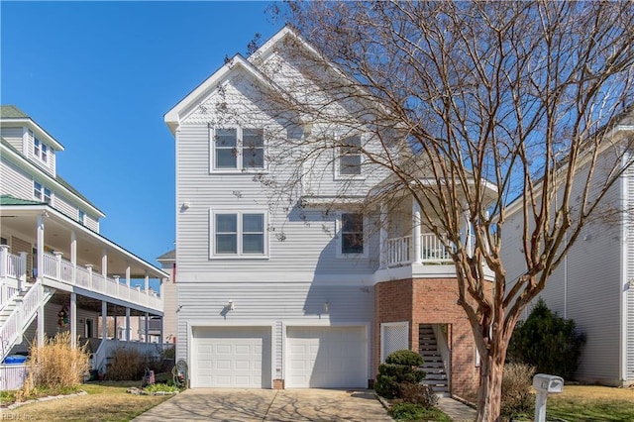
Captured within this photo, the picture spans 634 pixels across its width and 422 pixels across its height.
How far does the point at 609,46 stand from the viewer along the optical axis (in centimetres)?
980

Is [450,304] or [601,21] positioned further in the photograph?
[450,304]

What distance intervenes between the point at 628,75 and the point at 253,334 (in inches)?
521

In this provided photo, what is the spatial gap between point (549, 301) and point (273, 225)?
11.6 m

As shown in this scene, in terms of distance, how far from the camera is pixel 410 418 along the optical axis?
42.8 feet

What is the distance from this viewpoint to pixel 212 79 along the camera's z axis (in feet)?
65.4

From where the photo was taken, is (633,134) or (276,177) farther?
(276,177)

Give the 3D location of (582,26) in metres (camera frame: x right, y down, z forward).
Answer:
(4.15, -2.88, 9.80)

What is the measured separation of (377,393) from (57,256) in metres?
10.9

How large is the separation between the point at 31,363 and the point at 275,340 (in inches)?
271

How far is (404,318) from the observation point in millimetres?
17375

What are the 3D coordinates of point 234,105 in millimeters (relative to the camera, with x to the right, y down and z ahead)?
(-2626, -3350, 19953)

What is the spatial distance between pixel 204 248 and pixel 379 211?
22.8 feet

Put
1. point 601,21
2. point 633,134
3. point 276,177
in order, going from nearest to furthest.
point 601,21, point 633,134, point 276,177

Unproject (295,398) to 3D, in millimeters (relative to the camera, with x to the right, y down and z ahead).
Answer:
(-569, 5017, 16797)

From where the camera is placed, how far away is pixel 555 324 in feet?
69.2

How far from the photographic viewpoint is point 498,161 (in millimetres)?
11734

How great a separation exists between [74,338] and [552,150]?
51.7 feet

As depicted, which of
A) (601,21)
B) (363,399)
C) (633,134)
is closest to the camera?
(601,21)

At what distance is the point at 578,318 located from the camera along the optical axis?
2139cm

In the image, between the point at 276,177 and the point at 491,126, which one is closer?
the point at 491,126

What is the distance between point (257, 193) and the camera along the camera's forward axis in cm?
1980

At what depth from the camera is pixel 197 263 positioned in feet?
64.1
